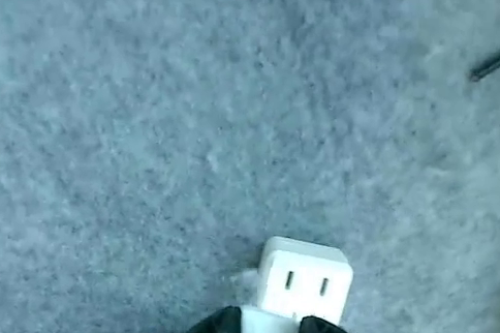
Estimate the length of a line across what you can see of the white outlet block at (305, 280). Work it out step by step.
Physical size ≈ 3.1 cm
Edge pixels: (259, 271), (348, 290)
Apparent size = sqrt((348 - 259)^2 + (290 - 271)^2) = 91 px
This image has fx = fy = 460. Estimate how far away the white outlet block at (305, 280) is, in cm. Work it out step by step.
Depth = focal length * physical size / apparent size = 460 * 3.1 / 91 = 15.7 cm
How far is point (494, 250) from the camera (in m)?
0.18
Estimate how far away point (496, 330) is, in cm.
18.6
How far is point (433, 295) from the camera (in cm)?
18.0
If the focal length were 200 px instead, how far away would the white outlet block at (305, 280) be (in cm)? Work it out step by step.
Depth = focal length * physical size / apparent size = 200 * 3.1 / 91 = 6.8 cm
